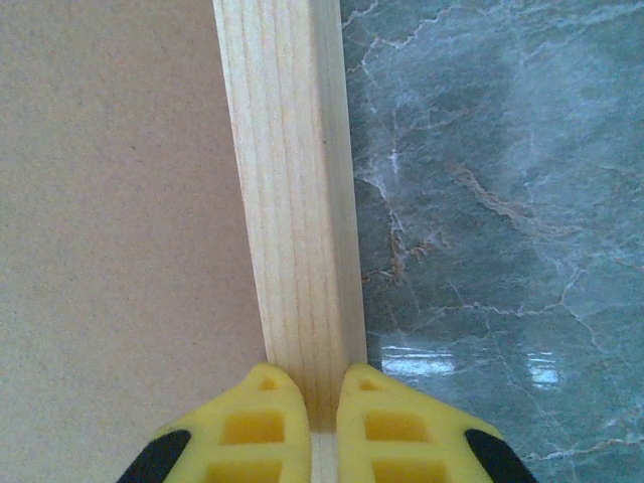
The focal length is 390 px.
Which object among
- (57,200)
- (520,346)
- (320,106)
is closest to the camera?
(320,106)

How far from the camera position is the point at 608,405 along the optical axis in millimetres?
98

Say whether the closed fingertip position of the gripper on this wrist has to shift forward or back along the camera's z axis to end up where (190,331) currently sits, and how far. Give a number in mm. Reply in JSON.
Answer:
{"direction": "forward", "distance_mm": 30}

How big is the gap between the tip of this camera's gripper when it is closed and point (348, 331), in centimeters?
1.4

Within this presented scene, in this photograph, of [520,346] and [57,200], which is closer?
[520,346]

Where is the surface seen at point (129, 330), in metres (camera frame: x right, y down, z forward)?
(-0.066, 0.031, 0.131)

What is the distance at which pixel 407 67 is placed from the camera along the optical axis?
8.8 cm

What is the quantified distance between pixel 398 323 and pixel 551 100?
0.064 meters

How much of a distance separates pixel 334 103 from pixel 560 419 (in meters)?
0.099

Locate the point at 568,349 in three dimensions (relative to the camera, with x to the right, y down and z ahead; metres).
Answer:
(0.060, 0.028, 0.097)

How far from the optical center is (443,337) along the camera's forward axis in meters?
0.104

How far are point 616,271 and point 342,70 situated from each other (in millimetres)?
78

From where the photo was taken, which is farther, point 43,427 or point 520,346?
point 43,427

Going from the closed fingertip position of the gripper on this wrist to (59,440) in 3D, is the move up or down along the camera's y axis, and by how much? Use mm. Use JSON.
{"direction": "down", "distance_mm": 46}

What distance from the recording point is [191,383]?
0.424ft

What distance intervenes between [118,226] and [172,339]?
4.0cm

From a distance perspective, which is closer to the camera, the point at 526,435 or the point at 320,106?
the point at 320,106

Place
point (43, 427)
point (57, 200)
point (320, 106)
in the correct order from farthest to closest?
point (43, 427)
point (57, 200)
point (320, 106)

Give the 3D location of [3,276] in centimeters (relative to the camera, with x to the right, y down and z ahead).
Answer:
(-11.4, 1.3, 13.7)

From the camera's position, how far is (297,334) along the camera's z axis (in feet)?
0.290

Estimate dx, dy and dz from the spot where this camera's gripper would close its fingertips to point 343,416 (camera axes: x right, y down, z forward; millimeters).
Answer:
(3, -4, -25)

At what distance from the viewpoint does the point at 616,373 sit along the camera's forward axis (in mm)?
95

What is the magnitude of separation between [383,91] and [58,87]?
0.094 m

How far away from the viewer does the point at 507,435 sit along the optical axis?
0.353 ft

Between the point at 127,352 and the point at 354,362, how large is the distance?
87mm

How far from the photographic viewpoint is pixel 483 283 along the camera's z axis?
0.098 meters

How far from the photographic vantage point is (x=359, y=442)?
0.201 ft
